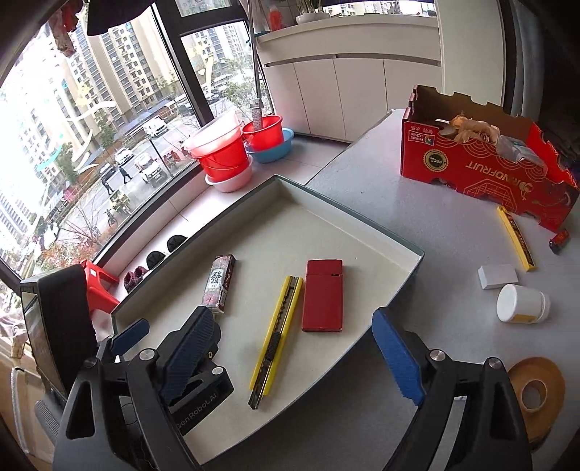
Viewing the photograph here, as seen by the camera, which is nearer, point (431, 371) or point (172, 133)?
point (431, 371)

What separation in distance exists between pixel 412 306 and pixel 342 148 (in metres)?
1.366

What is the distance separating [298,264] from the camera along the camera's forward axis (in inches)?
8.96

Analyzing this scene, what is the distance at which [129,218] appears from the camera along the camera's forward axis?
1.173 m

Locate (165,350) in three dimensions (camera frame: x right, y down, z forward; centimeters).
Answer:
(-5.0, 4.0, 7.1)

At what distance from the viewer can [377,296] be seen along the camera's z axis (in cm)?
18.7

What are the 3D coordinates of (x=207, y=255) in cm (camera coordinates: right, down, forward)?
(-10.4, 0.9, 26.0)

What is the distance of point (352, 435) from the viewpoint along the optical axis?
0.404ft

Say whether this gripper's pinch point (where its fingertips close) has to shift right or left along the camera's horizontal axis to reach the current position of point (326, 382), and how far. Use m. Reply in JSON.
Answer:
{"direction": "right", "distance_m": 0.027}

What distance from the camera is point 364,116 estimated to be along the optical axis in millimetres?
1049

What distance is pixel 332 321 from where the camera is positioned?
173mm

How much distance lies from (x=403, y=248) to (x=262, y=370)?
0.161m

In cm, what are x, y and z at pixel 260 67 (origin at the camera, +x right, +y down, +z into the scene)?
(-22.1, -125.4, 116.4)

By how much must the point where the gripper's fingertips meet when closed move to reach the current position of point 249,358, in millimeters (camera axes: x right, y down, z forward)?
(-39, 60, 48)

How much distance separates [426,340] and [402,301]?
0.043 m

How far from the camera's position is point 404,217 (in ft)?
0.783

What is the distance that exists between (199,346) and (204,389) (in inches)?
1.41

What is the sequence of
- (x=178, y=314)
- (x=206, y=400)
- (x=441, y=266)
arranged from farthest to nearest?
1. (x=178, y=314)
2. (x=441, y=266)
3. (x=206, y=400)

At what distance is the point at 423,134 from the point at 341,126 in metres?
1.177

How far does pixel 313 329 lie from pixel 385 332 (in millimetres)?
89

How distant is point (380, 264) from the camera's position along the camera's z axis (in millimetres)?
207

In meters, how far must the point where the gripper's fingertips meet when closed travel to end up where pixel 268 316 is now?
0.078

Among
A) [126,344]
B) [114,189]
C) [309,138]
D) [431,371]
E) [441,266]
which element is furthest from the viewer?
[309,138]

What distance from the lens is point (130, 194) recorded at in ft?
3.797

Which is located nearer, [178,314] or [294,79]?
[178,314]

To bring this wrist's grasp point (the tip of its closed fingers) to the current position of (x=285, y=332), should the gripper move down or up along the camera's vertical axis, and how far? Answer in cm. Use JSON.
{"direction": "down", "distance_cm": 3.5}

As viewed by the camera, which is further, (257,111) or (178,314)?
(257,111)
